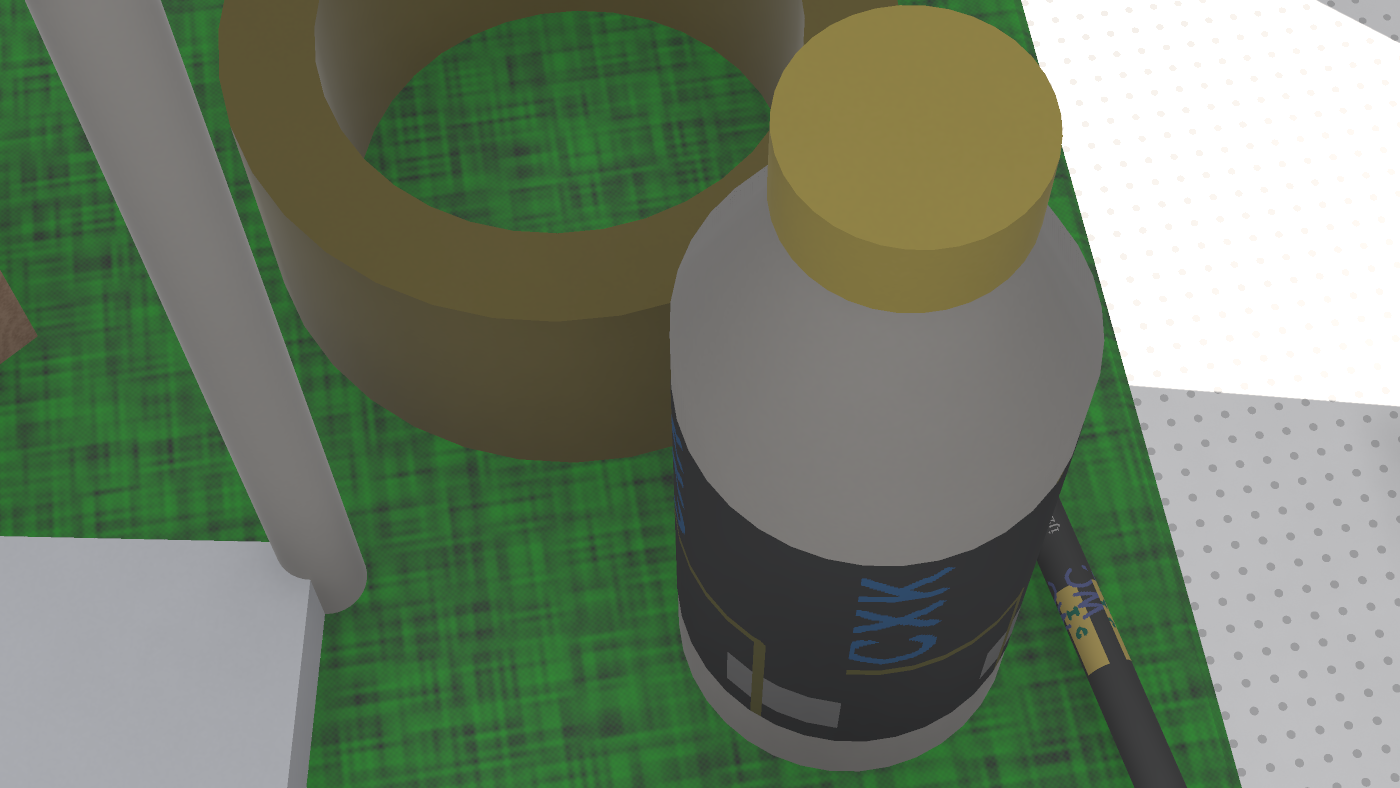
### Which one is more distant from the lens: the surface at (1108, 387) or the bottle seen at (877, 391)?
The surface at (1108, 387).

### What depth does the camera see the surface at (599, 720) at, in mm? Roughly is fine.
About 342 mm.

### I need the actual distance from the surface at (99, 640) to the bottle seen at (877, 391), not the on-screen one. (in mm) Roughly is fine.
About 148 mm.

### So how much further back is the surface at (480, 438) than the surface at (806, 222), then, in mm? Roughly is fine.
About 133 mm.

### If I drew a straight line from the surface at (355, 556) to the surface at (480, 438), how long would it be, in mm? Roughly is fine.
About 30 mm.

